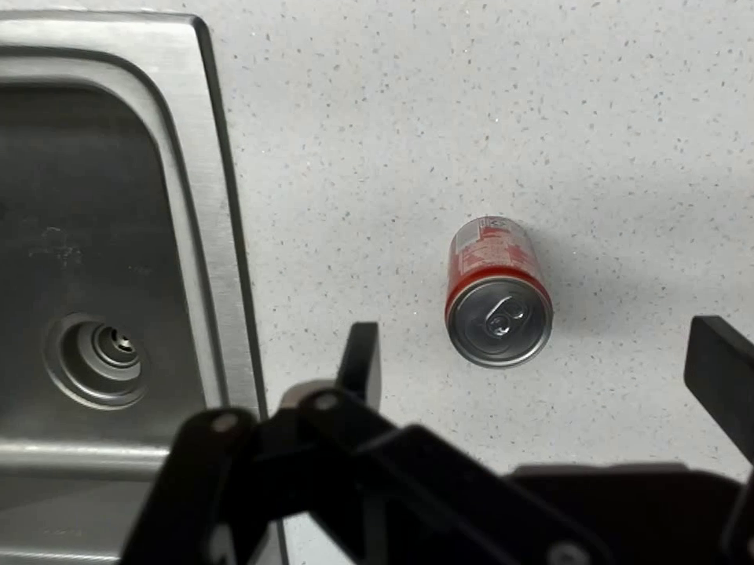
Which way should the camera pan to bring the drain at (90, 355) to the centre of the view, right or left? left
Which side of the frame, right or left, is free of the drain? right
